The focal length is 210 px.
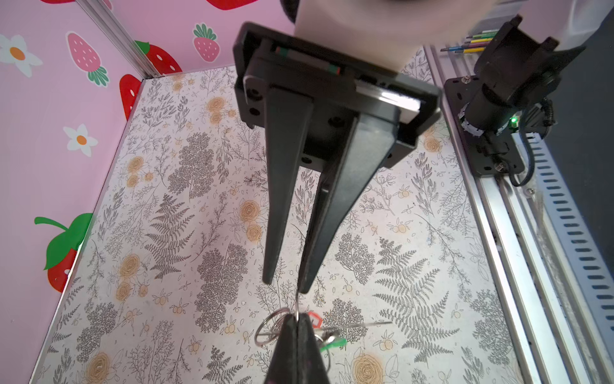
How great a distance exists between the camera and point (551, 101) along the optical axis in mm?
365

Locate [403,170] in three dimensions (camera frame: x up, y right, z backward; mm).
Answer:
(52, 187, -379)

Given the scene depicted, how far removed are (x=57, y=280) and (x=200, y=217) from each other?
0.979ft

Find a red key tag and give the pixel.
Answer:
(313,318)

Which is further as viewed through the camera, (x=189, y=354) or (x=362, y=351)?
(x=189, y=354)

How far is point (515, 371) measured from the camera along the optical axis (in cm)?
26.3

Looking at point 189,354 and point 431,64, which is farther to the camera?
point 431,64

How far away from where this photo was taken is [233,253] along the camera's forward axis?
1.226 feet

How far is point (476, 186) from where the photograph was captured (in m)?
0.351

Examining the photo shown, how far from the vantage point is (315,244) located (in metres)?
0.098

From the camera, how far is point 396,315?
0.303 meters

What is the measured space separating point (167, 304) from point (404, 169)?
0.461m

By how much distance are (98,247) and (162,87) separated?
39.6cm

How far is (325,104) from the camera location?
9.6cm

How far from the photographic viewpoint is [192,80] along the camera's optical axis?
0.559 m

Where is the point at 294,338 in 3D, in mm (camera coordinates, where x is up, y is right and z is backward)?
(-46, -1, -77)

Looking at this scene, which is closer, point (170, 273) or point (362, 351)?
point (362, 351)

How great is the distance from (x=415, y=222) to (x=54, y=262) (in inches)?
26.06
